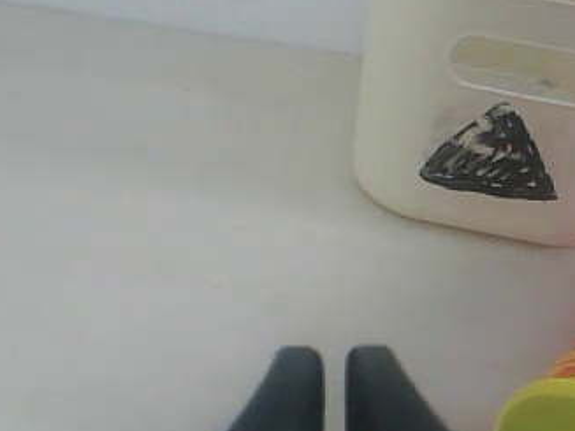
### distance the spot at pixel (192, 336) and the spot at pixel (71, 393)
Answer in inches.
roughly 2.3 in

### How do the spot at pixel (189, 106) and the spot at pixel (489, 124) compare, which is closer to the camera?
the spot at pixel (489, 124)

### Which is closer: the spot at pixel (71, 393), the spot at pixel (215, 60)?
the spot at pixel (71, 393)

